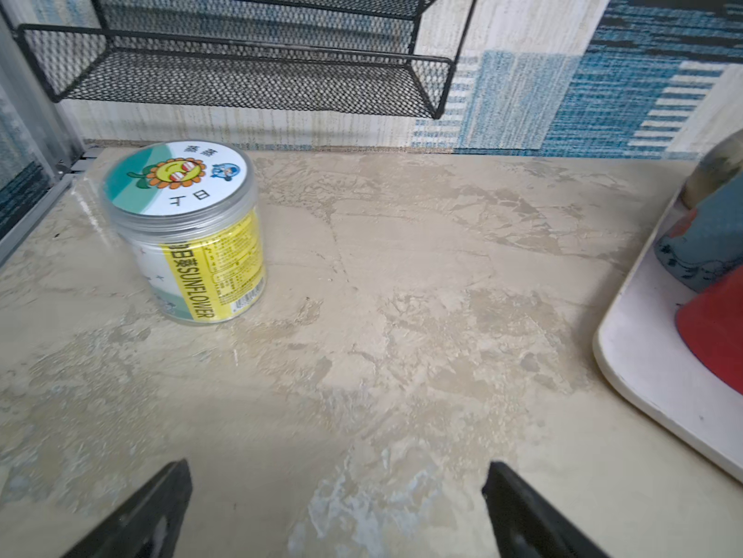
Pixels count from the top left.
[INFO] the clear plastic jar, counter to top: 87mm
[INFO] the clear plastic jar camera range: 158mm
